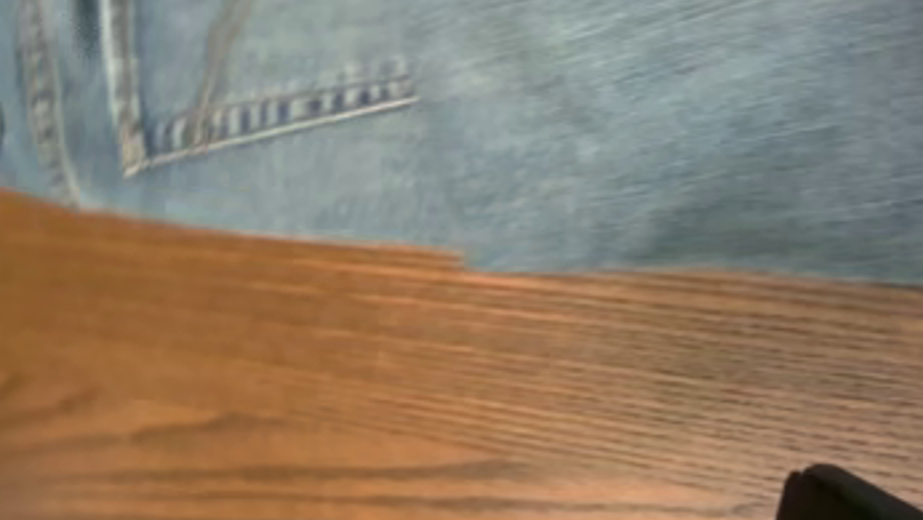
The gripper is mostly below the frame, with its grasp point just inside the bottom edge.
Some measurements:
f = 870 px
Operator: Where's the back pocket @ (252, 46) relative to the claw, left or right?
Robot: left
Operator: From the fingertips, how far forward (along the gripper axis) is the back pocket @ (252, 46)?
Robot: 8.6 in
